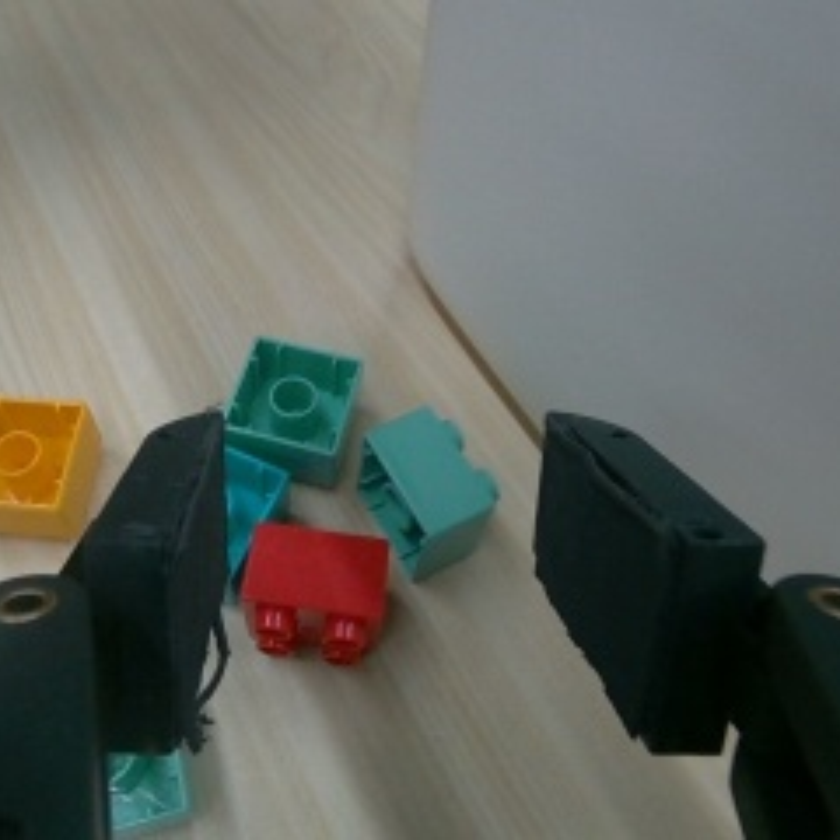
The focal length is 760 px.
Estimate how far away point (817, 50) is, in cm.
9.7
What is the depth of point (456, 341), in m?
0.242
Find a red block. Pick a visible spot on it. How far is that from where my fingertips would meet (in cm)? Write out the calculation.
Where the fingertips would meet: at (376, 477), depth ≈ 11.2 cm
Red block: at (316, 586), depth ≈ 16.7 cm
Forward = object depth − fingertip depth = 16.7 − 11.2 = 5.5 cm
Right of the fingertips ≈ -0.9 cm
Down from the fingertips ≈ 2.8 cm
Total distance = √(forward² + right² + down²) = √(5.5² + (-0.9)² + 2.8²) = 6.2 cm
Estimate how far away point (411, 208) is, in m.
0.229
